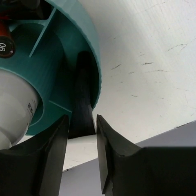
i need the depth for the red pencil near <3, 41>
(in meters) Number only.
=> 0.087
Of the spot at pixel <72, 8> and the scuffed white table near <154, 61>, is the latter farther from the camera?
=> Yes.
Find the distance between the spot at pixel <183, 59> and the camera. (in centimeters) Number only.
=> 23.0
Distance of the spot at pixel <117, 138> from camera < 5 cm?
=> No.
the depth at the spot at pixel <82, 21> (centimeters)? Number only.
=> 11.7
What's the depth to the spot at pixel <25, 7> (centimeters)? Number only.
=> 9.5
